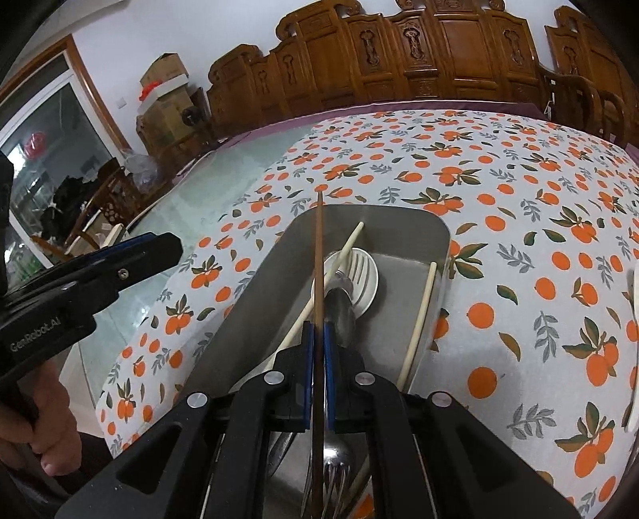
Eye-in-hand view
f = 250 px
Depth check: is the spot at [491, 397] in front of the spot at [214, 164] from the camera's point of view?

Yes

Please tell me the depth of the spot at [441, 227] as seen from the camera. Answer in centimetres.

The camera is 14.5 cm from the spot at [441, 227].

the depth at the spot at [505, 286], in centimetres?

I'd estimate 14.9 cm.

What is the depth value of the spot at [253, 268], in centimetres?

The camera is 26.5 cm from the spot at [253, 268].

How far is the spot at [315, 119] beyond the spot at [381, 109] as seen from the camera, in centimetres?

It's 16.3 cm farther away.

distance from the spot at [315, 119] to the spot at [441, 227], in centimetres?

Roughly 111.3 cm in a straight line.

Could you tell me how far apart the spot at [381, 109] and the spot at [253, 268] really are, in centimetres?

Around 95.7 cm.

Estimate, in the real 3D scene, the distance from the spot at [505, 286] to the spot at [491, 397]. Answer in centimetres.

The distance is about 8.6 cm.

